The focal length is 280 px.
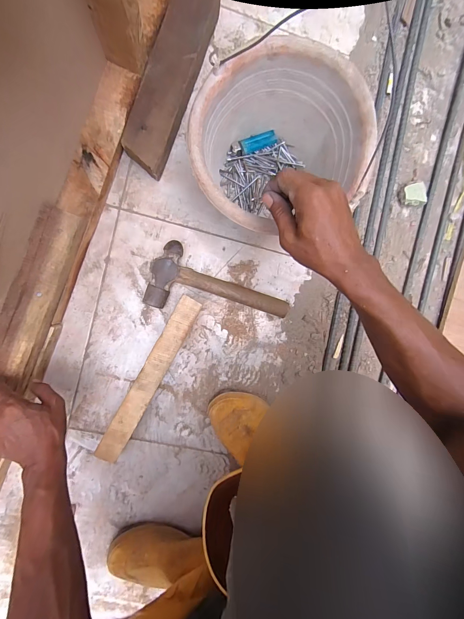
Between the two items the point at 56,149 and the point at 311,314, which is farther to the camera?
the point at 311,314

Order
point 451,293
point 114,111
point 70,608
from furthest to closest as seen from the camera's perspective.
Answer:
point 451,293
point 114,111
point 70,608

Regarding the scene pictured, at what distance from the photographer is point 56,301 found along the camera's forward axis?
17.56 inches

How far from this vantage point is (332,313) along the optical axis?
1.806 feet

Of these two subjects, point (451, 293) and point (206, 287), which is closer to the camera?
point (206, 287)

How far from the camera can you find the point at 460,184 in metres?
0.583

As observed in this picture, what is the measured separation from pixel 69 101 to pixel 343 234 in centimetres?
42.8

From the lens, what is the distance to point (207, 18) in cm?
45.5

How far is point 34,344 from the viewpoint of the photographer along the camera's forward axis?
1.399ft

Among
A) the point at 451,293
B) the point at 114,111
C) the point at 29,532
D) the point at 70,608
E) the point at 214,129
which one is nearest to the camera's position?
the point at 70,608

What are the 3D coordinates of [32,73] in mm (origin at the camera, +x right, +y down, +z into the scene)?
(-228, -269, 321)

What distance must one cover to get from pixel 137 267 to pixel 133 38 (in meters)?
0.325

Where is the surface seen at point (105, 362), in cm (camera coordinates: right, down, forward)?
(-22.8, 9.5, 50.8)

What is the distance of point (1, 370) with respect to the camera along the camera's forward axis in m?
0.418

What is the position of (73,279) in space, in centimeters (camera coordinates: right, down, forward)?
(-26.8, -5.0, 47.6)

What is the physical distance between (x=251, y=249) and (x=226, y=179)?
13.2 centimetres

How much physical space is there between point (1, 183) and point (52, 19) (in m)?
0.199

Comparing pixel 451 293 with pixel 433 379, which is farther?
pixel 451 293

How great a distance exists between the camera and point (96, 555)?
517mm

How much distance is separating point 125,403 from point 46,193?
1.132 feet

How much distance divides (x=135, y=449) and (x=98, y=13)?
0.663 meters

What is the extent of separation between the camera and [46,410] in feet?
1.255

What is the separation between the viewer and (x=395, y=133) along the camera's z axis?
1.822 feet
